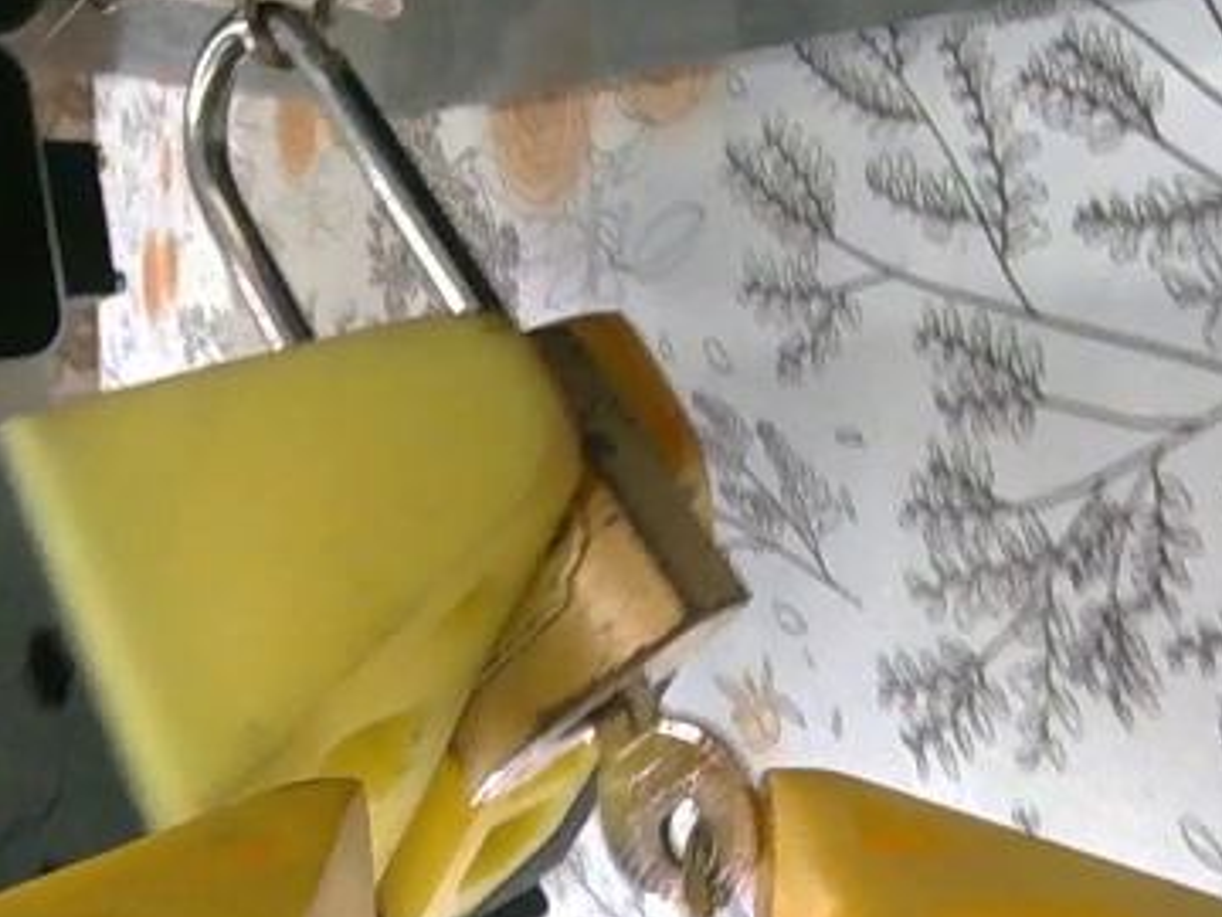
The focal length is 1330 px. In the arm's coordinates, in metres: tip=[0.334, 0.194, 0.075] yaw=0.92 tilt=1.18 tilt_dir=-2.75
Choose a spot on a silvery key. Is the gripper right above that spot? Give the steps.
Silvery key: pixel (673, 823)
Where the gripper would land: (1177, 729)
Gap right in the image ~ 0.001 m
Gap up in the image ~ 0.000 m
Image right, in the arm's axes = (cos(yaw), sin(yaw)) = (cos(0.92), sin(0.92)) = (0.606, 0.796)
Image up, in the arm's axes = (-sin(yaw), cos(yaw)) = (-0.796, 0.606)
Move = gap right * image right + gap up * image up = 0.001 * (0.606, 0.796) + 0.000 * (-0.796, 0.606) = (0.001, 0.001) m
Target = tip + move = (0.334, 0.194) + (0.001, 0.001) = (0.335, 0.195) m
Length of the move = sqrt(0.001**2 + 0.001**2) = 0.001 m
Lined up (within 0.02 m)? 0.001 < 0.02, so yes
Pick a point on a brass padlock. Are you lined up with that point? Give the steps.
Brass padlock: pixel (622, 507)
Where the gripper would land: (1177, 729)
Gap right in the image ~ 0.002 m
Gap up in the image ~ 0.023 m
Image right, in the arm's axes = (cos(yaw), sin(yaw)) = (cos(0.92), sin(0.92)) = (0.606, 0.796)
Image up, in the arm's axes = (-sin(yaw), cos(yaw)) = (-0.796, 0.606)
Move = gap right * image right + gap up * image up = 0.002 * (0.606, 0.796) + 0.023 * (-0.796, 0.606) = (-0.017, 0.016) m
Target = tip + move = (0.334, 0.194) + (-0.017, 0.016) = (0.317, 0.210) m
Length of the move = sqrt((-0.017)**2 + 0.016**2) = 0.023 m
Lined up (within 0.02 m)? 0.023 >= 0.02, so no
